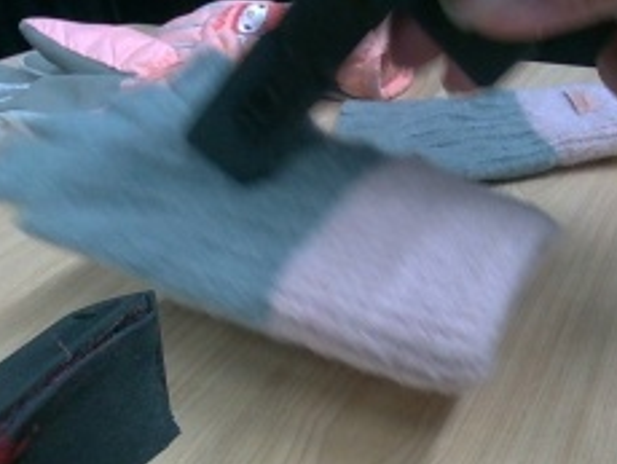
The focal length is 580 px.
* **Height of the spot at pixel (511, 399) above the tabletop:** 0.0 cm
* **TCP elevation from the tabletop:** 5.3 cm
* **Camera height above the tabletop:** 12.9 cm
